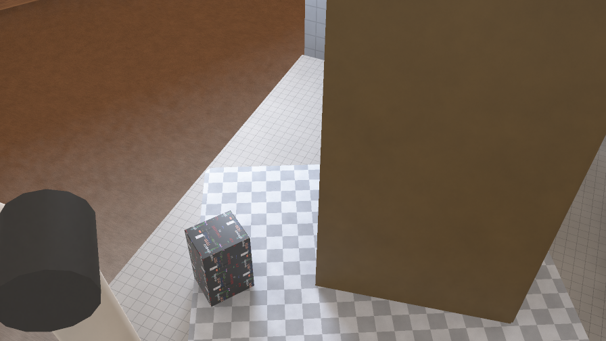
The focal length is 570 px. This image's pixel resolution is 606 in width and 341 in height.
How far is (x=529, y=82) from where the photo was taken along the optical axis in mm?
595

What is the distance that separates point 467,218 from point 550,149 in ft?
0.499

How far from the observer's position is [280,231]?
1018mm

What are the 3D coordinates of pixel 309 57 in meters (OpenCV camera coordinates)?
(0.016, -0.284, 1.424)

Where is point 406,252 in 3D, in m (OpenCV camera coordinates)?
(0.151, 0.119, 0.826)

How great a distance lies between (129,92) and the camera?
2.845 meters

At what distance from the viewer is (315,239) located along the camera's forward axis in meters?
1.005

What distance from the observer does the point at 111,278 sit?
6.702ft

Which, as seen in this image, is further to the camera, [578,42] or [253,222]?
[253,222]

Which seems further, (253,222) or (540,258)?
(253,222)

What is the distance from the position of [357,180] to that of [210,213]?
389 mm

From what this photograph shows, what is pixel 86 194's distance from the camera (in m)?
2.339

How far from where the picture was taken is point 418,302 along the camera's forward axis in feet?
2.959

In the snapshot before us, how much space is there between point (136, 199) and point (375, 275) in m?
1.646

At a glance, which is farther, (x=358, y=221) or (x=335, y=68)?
(x=358, y=221)

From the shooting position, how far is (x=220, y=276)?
86.6 cm

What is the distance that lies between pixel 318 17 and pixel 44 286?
110.3 centimetres
